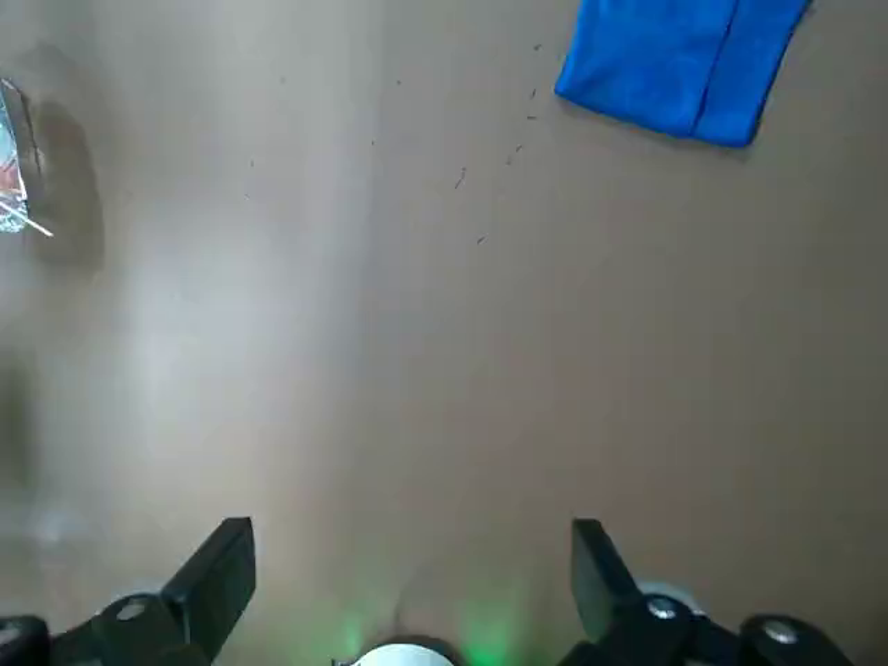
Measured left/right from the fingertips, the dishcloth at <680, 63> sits 20.1 centimetres to the right.
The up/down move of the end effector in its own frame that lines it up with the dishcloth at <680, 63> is 24.5 centimetres up.
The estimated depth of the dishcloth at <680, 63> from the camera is 44.0 centimetres.
